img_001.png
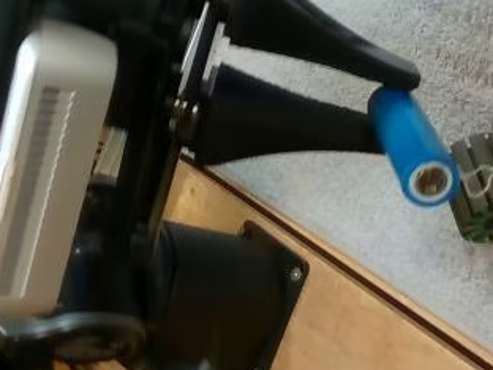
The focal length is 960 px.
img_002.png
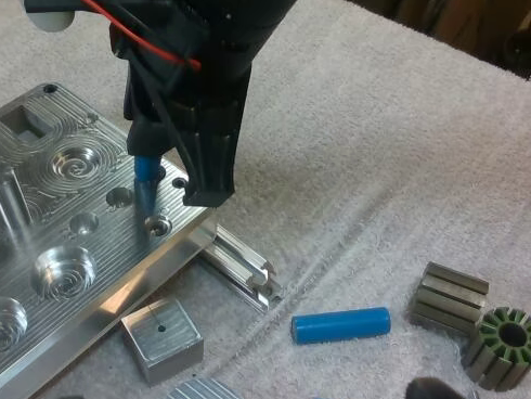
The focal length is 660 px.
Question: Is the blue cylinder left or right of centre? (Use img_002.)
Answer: right

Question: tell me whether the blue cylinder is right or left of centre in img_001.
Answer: right

